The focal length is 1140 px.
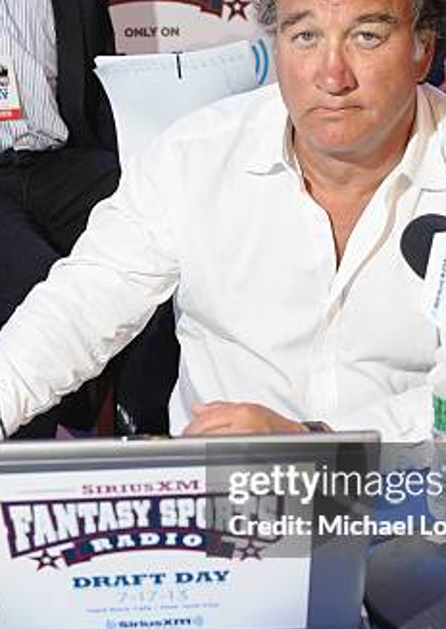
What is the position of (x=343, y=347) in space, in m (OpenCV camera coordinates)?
(0.18, 0.05, 1.73)

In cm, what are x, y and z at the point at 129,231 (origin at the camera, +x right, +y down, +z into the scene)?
(-14, -13, 176)

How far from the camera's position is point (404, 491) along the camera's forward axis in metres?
1.28

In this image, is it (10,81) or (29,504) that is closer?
(29,504)

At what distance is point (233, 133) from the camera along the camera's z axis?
1768 mm

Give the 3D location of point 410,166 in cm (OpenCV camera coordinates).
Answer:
(28, -22, 170)

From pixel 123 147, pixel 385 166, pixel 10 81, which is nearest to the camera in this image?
pixel 385 166

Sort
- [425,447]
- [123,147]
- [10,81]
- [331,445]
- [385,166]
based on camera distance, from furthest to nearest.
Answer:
[10,81] → [123,147] → [385,166] → [425,447] → [331,445]

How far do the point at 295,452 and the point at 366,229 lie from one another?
2.65ft

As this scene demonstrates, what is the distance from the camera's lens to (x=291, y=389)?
5.76ft

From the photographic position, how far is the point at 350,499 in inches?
36.5

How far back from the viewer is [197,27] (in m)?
4.03

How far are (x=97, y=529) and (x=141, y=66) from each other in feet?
6.29

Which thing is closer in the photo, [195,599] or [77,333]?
[195,599]

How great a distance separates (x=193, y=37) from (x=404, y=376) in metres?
2.57

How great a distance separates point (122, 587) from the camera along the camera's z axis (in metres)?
0.99

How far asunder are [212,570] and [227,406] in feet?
0.88

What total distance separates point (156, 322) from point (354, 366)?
79cm

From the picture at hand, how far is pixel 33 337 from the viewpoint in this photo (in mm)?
1604

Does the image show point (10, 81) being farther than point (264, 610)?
Yes

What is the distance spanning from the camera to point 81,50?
10.9ft

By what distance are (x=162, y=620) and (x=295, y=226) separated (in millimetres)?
828

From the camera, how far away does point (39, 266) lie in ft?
9.32
